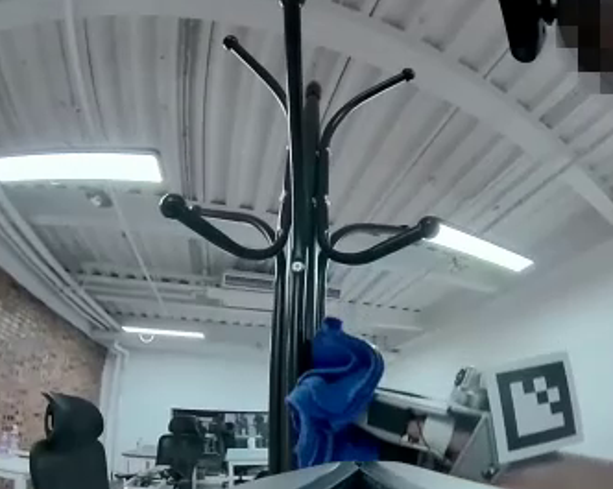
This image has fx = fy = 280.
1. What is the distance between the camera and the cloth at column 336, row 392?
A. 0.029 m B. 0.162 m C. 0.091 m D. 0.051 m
B
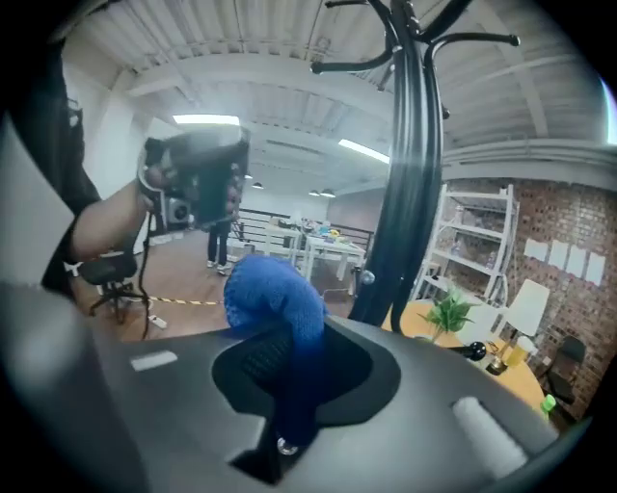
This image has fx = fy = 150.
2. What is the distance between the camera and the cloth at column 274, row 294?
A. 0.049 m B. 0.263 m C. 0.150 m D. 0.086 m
D
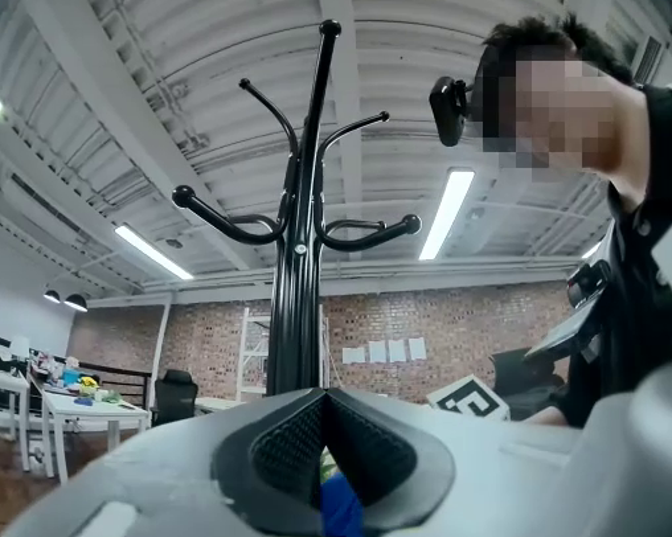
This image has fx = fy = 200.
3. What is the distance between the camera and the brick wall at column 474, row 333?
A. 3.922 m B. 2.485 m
B
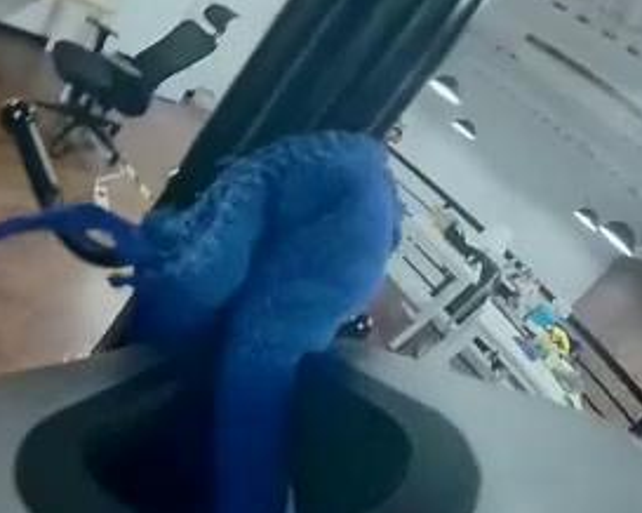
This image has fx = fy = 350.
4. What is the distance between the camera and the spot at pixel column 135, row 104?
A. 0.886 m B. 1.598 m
B
